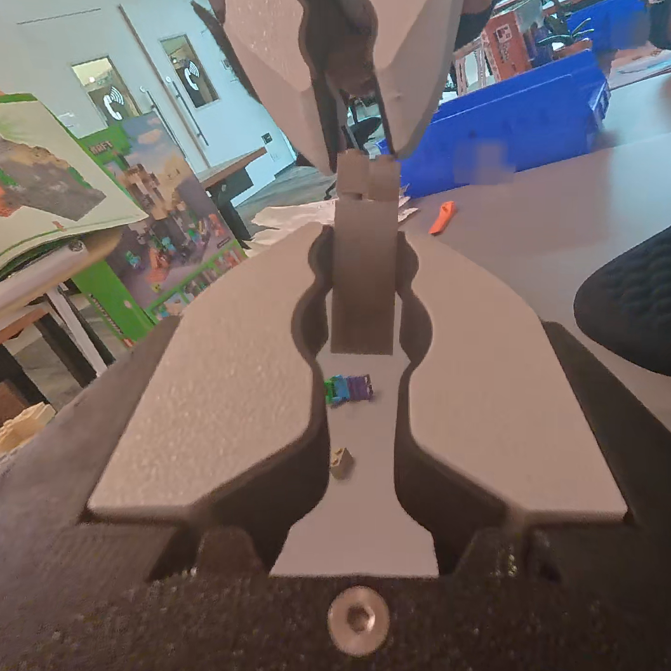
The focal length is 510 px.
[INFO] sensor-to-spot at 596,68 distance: 67 cm
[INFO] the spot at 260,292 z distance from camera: 10 cm
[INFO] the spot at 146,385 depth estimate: 8 cm
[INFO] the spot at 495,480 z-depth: 7 cm
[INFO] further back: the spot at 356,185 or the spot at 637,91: the spot at 637,91
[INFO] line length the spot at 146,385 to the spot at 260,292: 3 cm
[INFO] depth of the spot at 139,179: 65 cm
